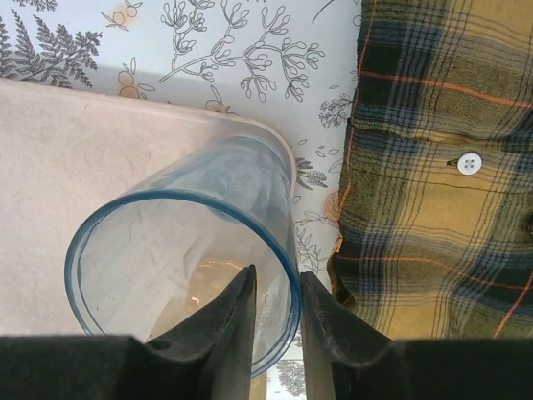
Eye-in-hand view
The plaid shirt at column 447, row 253 sits on which side of the fingers, left or right? right
What's the depth to the plaid shirt? (Unit: mm) Number only. 240
